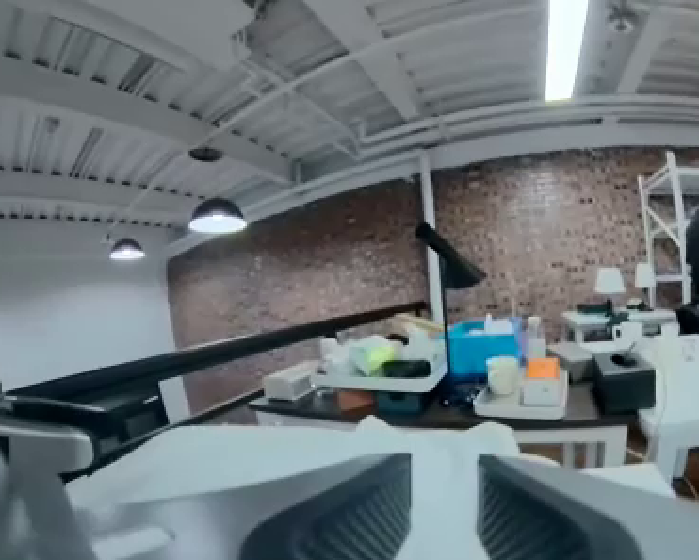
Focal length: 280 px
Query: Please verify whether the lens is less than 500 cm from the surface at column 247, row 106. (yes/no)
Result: Yes
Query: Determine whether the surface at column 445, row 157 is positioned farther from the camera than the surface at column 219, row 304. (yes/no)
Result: No
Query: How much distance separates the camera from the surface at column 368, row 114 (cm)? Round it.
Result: 284 cm
